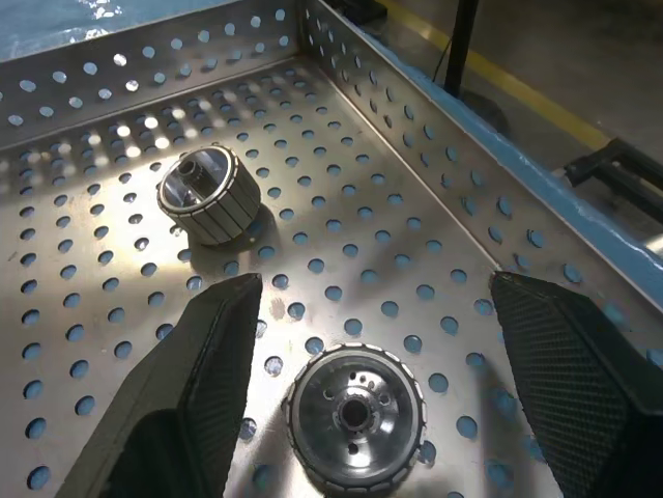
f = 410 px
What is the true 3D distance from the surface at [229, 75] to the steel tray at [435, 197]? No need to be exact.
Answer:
Roughly 14 cm in a straight line.
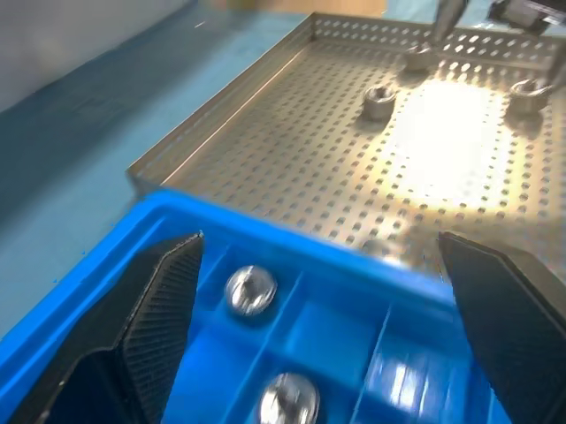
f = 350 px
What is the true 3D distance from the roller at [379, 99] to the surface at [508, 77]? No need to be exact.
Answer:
Roughly 18 cm in a straight line.
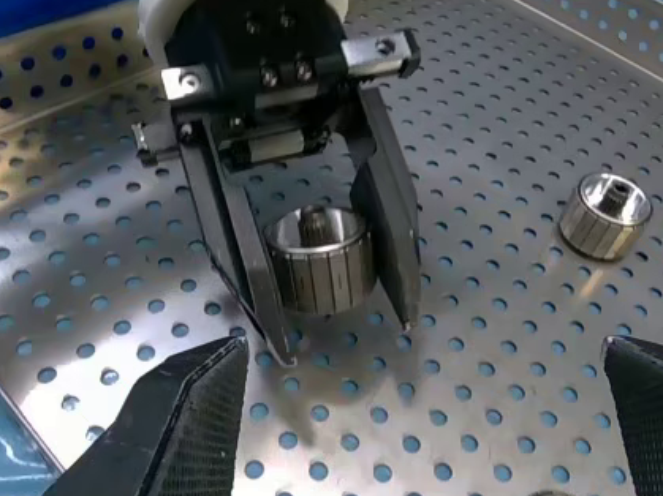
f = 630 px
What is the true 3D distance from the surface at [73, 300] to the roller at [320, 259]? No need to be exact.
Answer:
Roughly 10 cm in a straight line.
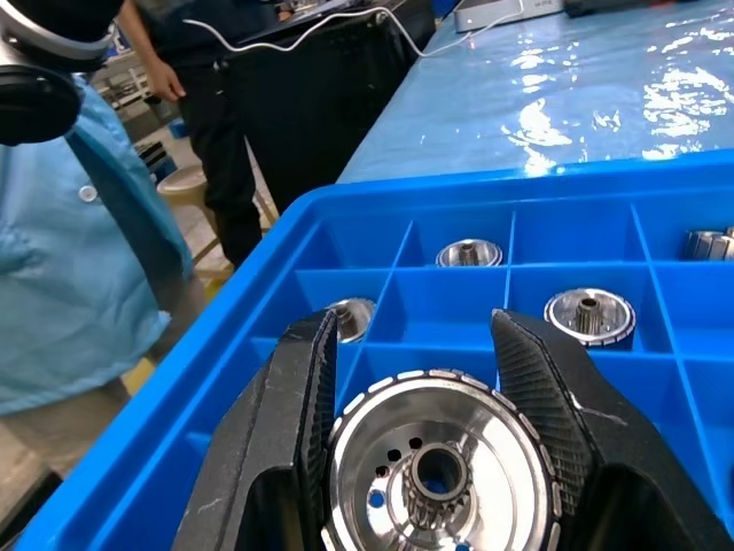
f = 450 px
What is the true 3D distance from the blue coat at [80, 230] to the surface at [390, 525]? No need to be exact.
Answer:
Roughly 56 cm in a straight line.
